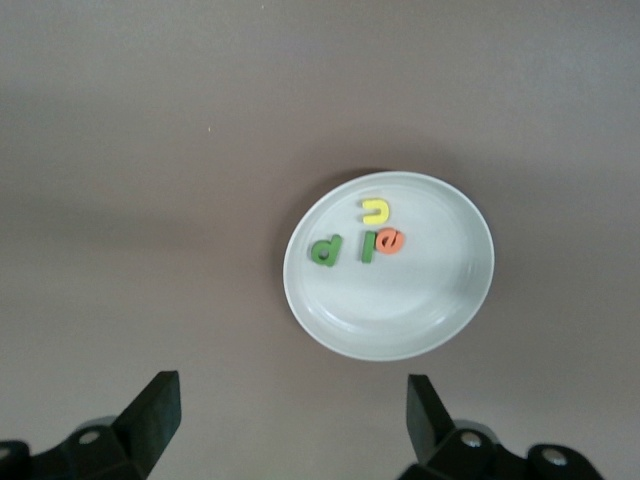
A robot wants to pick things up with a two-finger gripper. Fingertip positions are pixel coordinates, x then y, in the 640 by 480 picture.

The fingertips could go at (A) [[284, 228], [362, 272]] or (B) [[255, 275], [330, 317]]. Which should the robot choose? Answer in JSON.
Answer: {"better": "A", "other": "slips"}

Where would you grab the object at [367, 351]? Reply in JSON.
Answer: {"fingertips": [[292, 219], [375, 260]]}

